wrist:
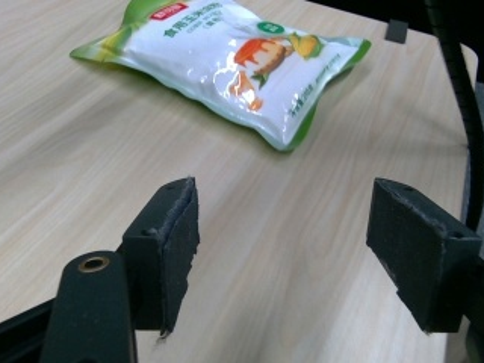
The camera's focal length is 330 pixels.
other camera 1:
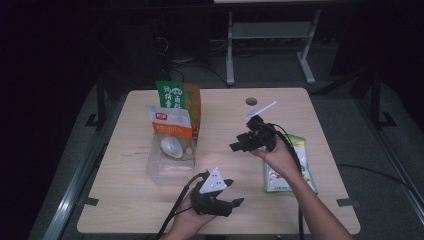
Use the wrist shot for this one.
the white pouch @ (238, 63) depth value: 0.244 metres
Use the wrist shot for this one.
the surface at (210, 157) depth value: 0.223 metres
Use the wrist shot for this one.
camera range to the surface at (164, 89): 0.267 metres
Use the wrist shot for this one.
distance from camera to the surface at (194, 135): 0.236 metres
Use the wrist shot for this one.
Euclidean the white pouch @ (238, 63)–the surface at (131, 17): 0.132 metres
